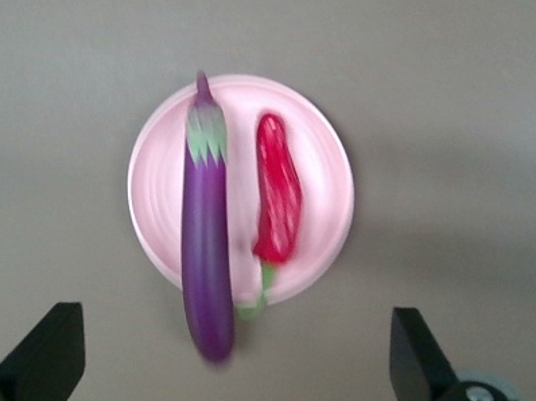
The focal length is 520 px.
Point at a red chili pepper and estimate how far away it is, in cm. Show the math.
Location: (276, 174)
Edge pixels: (277, 264), (280, 117)
Apparent size = sqrt((280 - 277)**2 + (264 - 117)**2) = 147 px
Real size ~ 12.8 cm
Distance = focal length * real size / apparent size = 520 * 12.8 / 147 = 45.3 cm
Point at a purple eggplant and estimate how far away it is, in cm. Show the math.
Location: (208, 302)
Edge pixels: (199, 74), (210, 361)
Apparent size = sqrt((210 - 199)**2 + (361 - 74)**2) = 287 px
Real size ~ 24.8 cm
Distance = focal length * real size / apparent size = 520 * 24.8 / 287 = 44.9 cm
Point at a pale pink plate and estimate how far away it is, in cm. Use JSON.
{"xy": [244, 97], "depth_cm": 46.9}
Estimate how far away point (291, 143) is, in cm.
47.2
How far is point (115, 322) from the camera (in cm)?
49.7
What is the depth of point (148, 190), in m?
0.480
